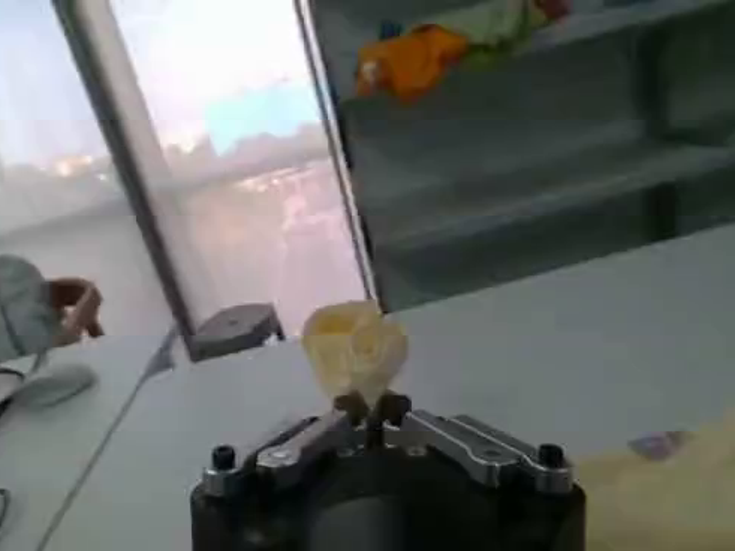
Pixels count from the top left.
Question: Out of the surface at (505, 48) and the surface at (656, 352), which is closer in? Return JSON.
Answer: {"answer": "surface at (656, 352)"}

Question: 2000 mm — is the surface at (21, 107) closer than that to the camera? Return JSON.
Answer: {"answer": true}

Question: Depth of the surface at (222, 318) from the viewer? In millimeters, please. Return JSON.
Answer: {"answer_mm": 1608}

Question: Say the depth of the surface at (454, 357). In millimeters, please. Return JSON.
Answer: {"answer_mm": 512}

Question: quick check: the surface at (596, 466) or the surface at (538, 59) closer to cam? Return JSON.
Answer: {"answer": "surface at (596, 466)"}

Question: Determine the distance from the surface at (538, 59) to the surface at (222, 318). In millimeters, please. Return JSON.
Answer: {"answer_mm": 1231}

Question: The surface at (656, 352) to the surface at (454, 357), how far? In millimeters, please. Return JSON.
Answer: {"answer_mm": 179}

